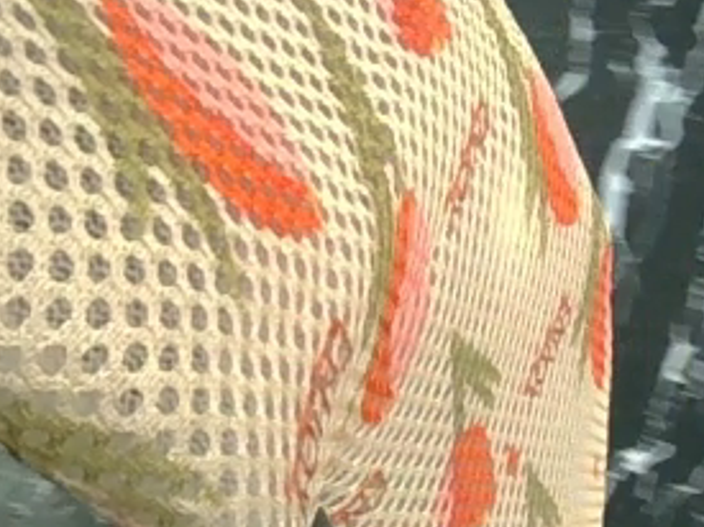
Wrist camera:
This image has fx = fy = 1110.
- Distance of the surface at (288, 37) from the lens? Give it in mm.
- 129 mm
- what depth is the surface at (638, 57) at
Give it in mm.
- 380 mm
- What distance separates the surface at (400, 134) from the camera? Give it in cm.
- 14.9 cm
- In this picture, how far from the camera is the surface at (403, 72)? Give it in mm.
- 153 mm
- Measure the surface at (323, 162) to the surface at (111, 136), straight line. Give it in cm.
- 3.6 cm
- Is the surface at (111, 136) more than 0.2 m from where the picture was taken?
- No
